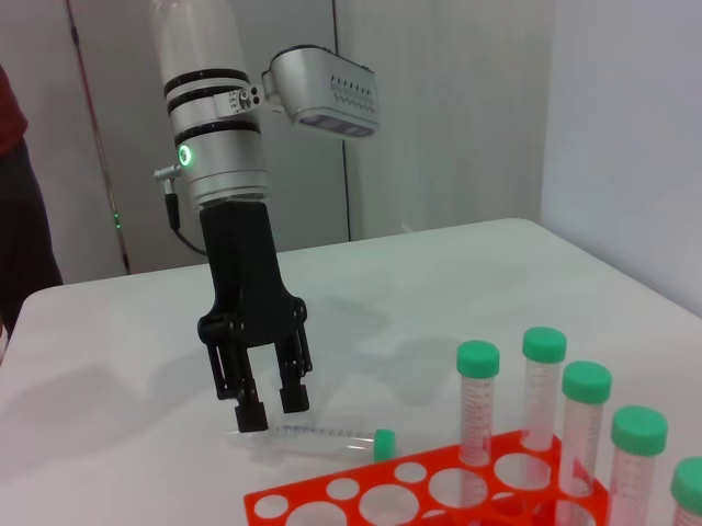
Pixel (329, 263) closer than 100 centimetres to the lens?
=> Yes
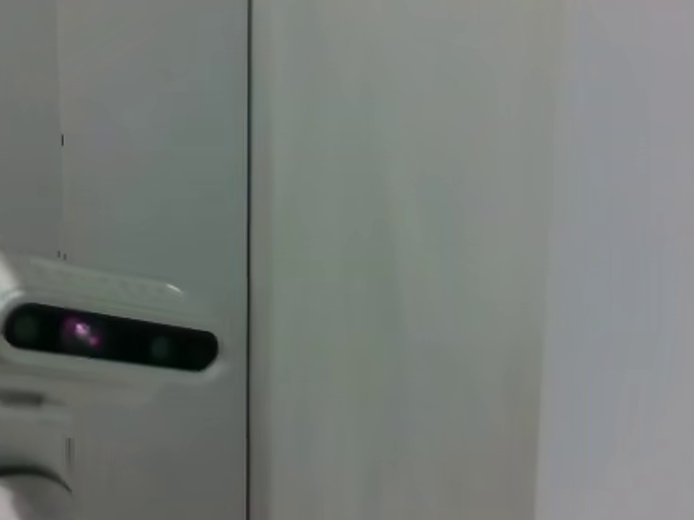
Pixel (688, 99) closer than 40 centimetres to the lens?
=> No
